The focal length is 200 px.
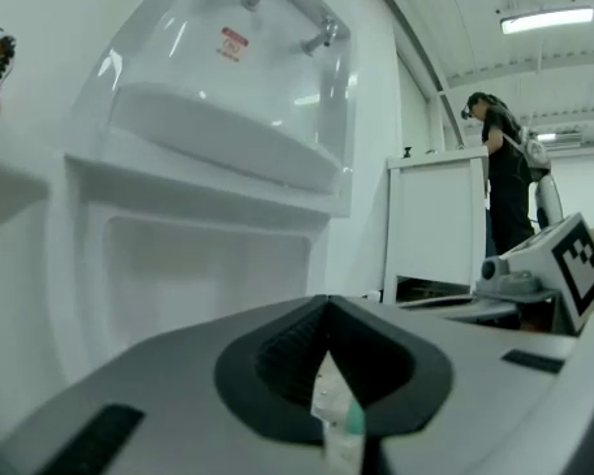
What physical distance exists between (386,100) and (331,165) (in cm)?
111.5

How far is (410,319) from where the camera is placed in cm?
7.6

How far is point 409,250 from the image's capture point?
2.799 ft

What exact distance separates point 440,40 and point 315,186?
3110 mm

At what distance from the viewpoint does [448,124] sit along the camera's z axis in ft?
9.04

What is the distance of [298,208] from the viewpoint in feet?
0.66

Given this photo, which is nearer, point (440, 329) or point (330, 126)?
point (440, 329)

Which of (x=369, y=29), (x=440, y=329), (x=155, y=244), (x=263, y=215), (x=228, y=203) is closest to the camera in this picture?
(x=440, y=329)

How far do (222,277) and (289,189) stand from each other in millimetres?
247

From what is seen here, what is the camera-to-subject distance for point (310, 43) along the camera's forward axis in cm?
19.5

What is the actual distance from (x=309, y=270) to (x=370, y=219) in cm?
66.8

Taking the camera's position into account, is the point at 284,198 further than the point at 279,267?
No

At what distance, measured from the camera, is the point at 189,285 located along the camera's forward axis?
0.32 m

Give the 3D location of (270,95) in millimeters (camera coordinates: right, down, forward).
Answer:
(-36, -157, 187)

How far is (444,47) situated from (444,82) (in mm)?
610

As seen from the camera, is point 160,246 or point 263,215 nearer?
point 263,215

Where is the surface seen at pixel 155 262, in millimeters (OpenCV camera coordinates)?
(-217, 44, 283)

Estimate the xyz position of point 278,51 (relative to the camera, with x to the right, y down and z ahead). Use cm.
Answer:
(-3.4, -22.5, 17.8)

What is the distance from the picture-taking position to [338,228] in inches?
27.91

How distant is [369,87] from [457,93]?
298.9cm

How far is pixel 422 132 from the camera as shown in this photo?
1.87m

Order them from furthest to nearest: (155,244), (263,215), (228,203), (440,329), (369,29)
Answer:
1. (369,29)
2. (155,244)
3. (263,215)
4. (228,203)
5. (440,329)

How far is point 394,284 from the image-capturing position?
0.92 meters
